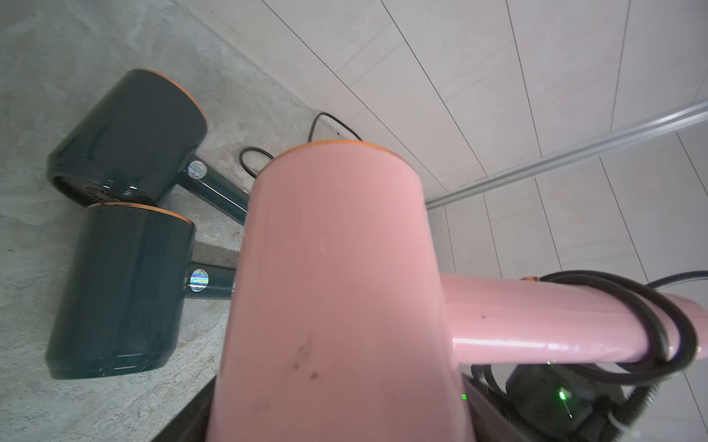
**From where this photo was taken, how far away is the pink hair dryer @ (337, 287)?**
Around 0.070 m.

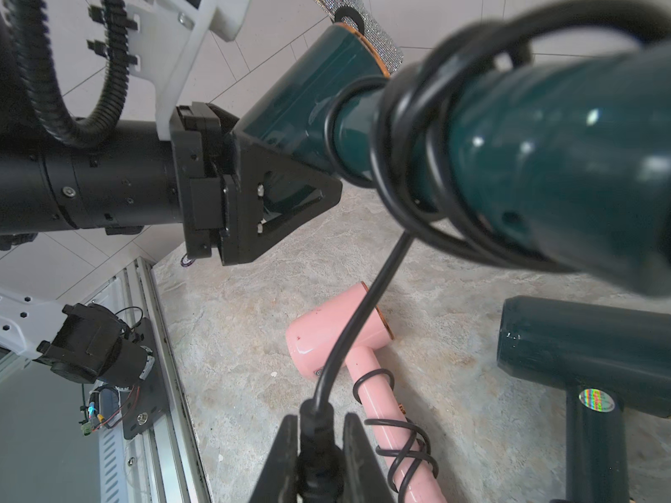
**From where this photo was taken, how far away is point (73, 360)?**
Around 0.343 m.

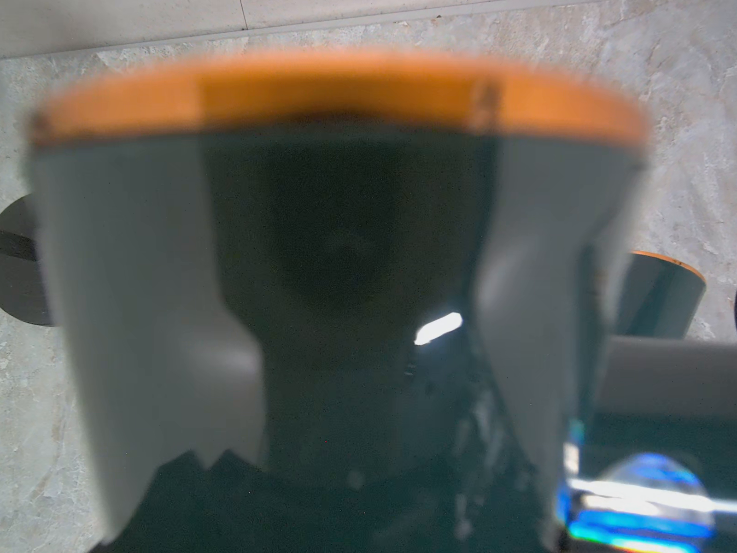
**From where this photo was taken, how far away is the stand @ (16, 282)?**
Around 0.222 m.

